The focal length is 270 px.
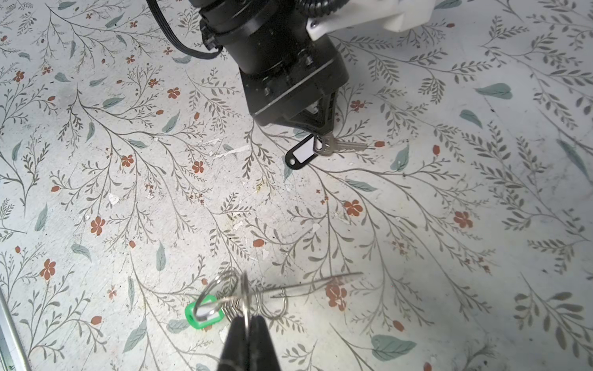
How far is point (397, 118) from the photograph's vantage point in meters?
0.294

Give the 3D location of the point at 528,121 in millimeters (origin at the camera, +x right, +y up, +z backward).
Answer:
(212, 57, -291)

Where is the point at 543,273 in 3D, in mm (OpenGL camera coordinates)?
(188, -64, -248)

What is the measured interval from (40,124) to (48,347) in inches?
9.98

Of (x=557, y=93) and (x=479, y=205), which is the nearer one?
(x=479, y=205)

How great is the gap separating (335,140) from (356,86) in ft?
0.223

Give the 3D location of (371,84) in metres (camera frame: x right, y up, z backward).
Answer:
(0.079, 0.103, -0.307)

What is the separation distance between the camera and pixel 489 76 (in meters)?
0.308

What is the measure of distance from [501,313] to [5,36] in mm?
707

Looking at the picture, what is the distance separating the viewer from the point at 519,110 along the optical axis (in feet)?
0.969

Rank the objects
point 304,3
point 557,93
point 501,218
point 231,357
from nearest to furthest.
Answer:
point 231,357, point 304,3, point 501,218, point 557,93

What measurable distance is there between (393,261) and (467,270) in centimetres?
5.6

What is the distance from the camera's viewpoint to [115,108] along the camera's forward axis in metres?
0.301

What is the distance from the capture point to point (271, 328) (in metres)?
0.229

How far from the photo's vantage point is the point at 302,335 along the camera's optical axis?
0.228m

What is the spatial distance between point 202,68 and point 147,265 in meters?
0.227

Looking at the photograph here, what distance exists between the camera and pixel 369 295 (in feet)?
0.786

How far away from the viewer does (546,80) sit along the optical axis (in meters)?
0.305

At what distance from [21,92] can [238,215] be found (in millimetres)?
368

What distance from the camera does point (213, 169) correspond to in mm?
275

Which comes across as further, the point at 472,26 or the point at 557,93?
the point at 472,26

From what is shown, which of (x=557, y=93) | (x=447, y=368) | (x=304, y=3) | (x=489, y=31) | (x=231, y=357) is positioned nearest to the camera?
(x=231, y=357)

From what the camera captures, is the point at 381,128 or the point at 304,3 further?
the point at 381,128
